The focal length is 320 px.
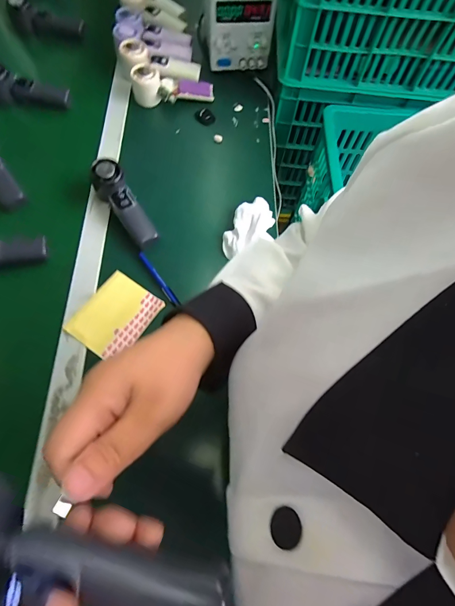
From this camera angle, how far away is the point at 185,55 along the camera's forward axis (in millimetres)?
706

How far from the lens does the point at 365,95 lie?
646 mm

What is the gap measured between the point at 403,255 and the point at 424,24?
0.645 meters

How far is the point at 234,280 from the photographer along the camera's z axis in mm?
257

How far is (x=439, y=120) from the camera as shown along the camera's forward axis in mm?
141

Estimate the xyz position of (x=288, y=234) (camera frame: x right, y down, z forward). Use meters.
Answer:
(0.058, -0.065, 0.303)

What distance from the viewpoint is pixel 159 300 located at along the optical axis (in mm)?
508

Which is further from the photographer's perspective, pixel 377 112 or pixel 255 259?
pixel 377 112

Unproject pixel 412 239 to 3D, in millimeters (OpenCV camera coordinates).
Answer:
(89, -30, 154)

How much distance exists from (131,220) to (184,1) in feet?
2.134

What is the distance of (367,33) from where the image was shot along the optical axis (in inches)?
22.35

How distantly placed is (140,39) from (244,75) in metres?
0.232

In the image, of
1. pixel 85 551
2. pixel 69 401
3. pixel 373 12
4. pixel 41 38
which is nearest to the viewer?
pixel 85 551

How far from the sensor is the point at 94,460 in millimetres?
162

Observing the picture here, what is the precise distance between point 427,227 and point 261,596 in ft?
0.672

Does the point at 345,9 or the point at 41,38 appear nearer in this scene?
the point at 345,9

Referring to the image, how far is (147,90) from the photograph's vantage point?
0.651 metres

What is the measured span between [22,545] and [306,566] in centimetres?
13.3

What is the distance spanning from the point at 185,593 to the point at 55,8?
3.874 feet

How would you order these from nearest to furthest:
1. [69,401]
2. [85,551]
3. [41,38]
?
[85,551] < [69,401] < [41,38]

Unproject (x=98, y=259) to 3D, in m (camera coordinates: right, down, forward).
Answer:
(-0.212, -0.071, 0.526)

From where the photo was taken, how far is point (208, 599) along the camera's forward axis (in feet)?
0.474

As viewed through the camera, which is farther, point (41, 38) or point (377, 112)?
point (41, 38)
